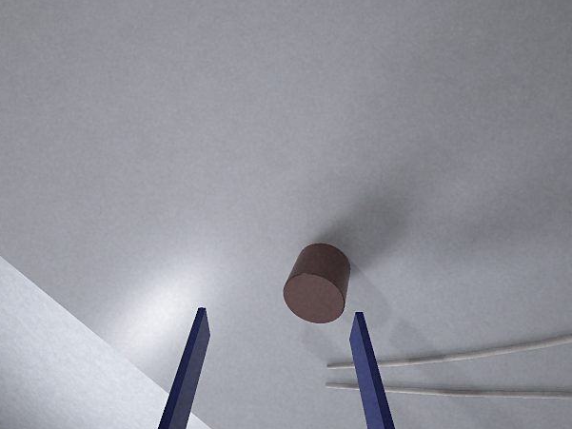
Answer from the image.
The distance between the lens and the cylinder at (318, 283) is 13.3 centimeters.
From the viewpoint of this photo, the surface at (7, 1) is 15.1 centimeters away.
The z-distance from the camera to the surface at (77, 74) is 15.8 centimeters.
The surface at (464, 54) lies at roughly 10.5 centimeters from the camera.
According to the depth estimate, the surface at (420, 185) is 12.9 centimeters from the camera.
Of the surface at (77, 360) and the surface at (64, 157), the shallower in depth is the surface at (64, 157).
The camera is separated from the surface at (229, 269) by 18.5 centimeters.
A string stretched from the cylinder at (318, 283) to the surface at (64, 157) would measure 18.6 centimeters.
